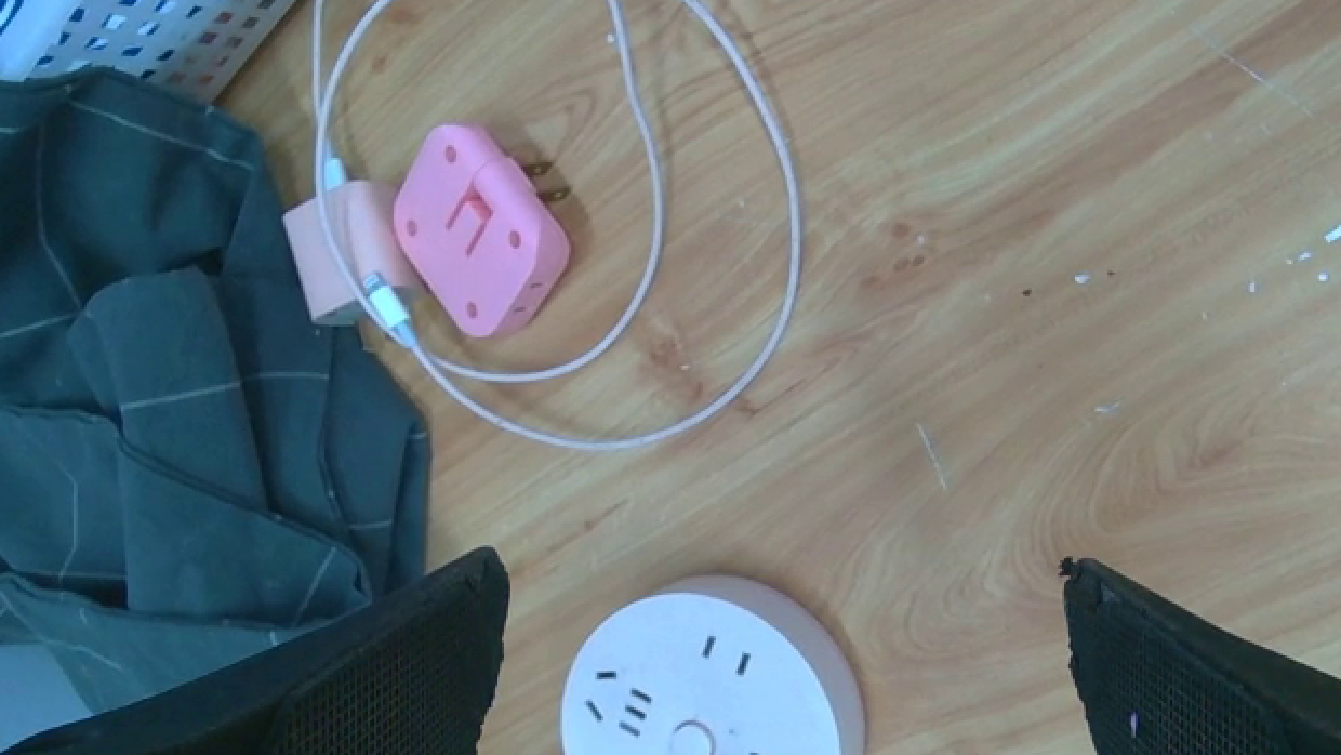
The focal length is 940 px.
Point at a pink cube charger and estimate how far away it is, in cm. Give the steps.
Pixel: (481, 234)
Edge pixels: (420, 150), (533, 311)
Size in the image = sqrt((533 - 420)^2 + (311 - 150)^2) = 197 px
Physical size ≈ 7.0 cm
Distance = focal length * physical size / size in the image = 940 * 7.0 / 197 = 33.4 cm
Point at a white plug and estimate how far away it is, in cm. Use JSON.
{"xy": [710, 710], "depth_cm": 30.2}
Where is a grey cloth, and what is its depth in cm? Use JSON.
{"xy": [167, 455], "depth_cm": 31.1}
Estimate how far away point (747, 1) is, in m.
0.312
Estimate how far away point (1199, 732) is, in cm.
9.6
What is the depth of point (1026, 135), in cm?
28.6
